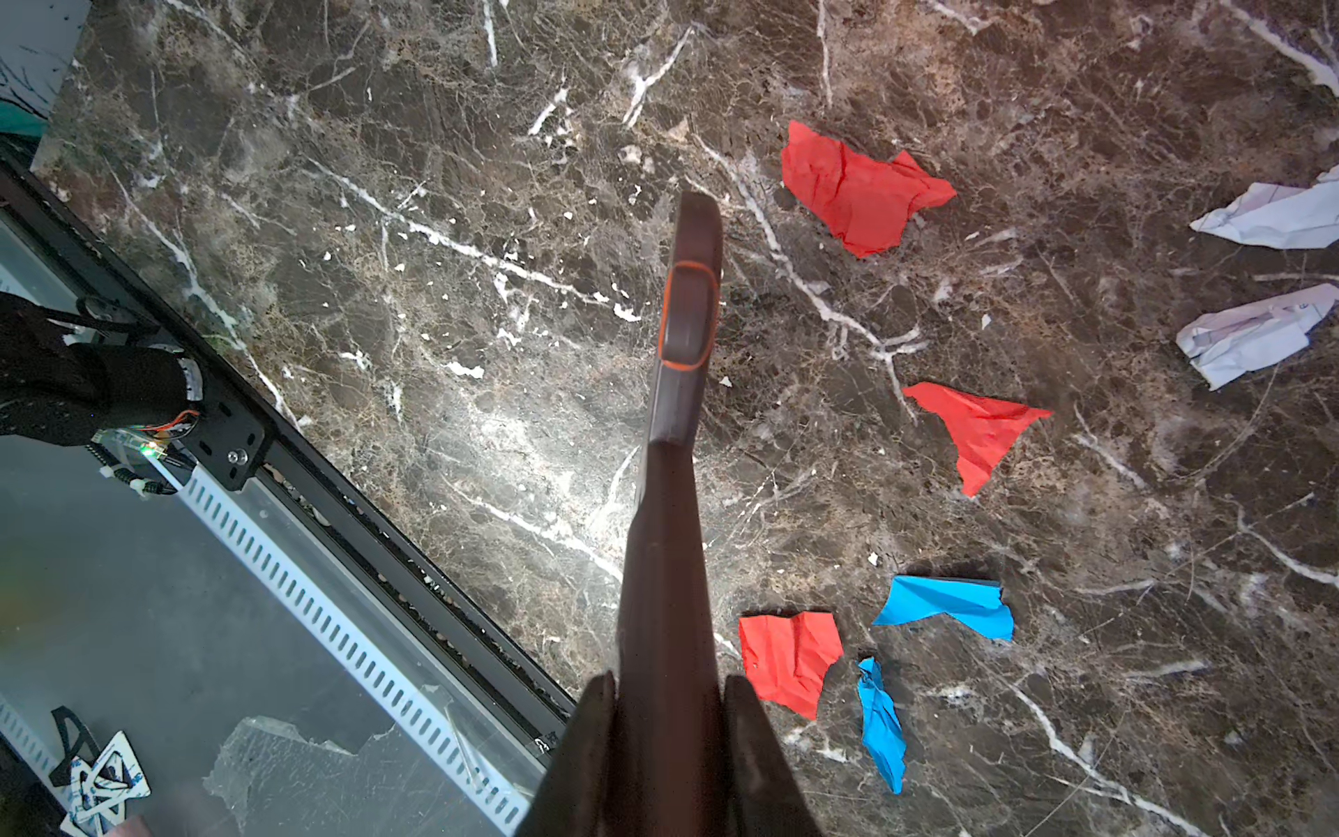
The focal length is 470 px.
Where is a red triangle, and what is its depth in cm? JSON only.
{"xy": [983, 423], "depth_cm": 29.6}
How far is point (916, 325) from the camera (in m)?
0.30
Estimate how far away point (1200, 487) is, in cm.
27.6
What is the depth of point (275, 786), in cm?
43.4
